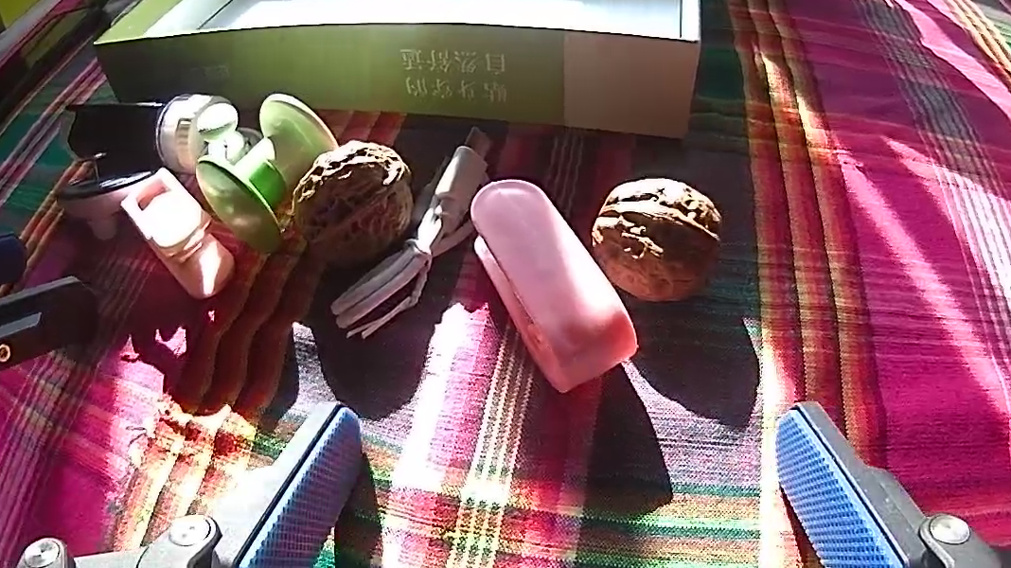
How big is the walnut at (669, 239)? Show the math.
Actual size: about 2.9 cm
Endpoints: (592, 239), (718, 239)
Size in pixels = 718 - 592 = 126 px
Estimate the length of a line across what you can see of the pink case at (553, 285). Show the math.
Actual size: about 4.9 cm
Endpoints: (497, 180), (601, 374)
Size in pixels = sqrt((601 - 497)^2 + (374 - 180)^2) = 220 px
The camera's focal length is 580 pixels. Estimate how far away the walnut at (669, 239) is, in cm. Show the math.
Depth = focal length * actual size / size in pixels = 580 * 2.9 / 126 = 13.3 cm
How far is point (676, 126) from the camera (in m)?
0.17
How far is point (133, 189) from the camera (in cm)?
14.4
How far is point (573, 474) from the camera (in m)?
0.11
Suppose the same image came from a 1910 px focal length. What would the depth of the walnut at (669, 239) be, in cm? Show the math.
Depth = focal length * actual size / size in pixels = 1910 * 2.9 / 126 = 44.0 cm
